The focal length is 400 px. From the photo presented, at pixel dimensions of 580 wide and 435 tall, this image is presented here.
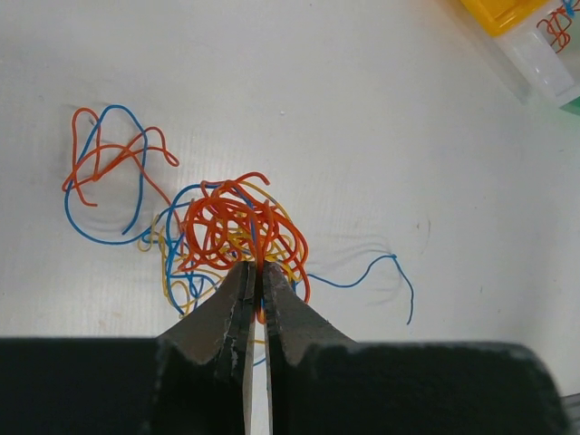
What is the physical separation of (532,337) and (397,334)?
0.26 metres

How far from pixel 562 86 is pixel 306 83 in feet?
0.92

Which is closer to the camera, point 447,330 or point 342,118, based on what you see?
point 342,118

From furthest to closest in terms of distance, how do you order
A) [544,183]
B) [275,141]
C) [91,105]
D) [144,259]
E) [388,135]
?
[544,183] > [388,135] > [275,141] > [144,259] > [91,105]

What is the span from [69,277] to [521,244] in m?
0.49

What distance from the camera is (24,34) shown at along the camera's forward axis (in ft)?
0.70

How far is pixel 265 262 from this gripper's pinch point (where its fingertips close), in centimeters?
0.4

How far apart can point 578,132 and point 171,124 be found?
0.51m

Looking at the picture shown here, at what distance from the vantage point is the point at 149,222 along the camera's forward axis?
270 millimetres

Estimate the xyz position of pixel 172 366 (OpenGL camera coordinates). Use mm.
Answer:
(-11, -14, -36)

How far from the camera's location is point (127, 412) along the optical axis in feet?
0.10

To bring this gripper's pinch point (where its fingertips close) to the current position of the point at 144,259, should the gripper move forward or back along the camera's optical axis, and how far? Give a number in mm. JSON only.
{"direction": "forward", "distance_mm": 124}

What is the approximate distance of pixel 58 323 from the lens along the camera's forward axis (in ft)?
0.82

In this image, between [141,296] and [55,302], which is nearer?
[55,302]

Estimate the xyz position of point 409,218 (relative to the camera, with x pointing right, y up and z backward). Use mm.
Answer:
(114, -1, -396)

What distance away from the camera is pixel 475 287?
1.538ft

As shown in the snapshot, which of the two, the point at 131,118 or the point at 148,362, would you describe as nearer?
the point at 148,362

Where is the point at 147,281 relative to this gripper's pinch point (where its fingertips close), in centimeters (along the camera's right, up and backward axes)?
(-8.9, -2.6, -12.7)

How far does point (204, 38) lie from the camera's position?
268 millimetres

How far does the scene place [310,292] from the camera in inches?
13.78

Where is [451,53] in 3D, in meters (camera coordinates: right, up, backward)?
(0.151, 0.154, -0.386)

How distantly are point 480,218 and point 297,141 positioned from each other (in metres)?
0.25

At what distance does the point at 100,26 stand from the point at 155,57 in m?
0.04

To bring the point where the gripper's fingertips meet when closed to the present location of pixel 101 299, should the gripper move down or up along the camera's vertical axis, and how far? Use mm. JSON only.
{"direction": "down", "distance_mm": 37}

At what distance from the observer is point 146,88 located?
0.25 meters

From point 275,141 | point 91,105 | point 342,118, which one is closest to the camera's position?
point 91,105

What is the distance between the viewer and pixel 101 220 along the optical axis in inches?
9.96
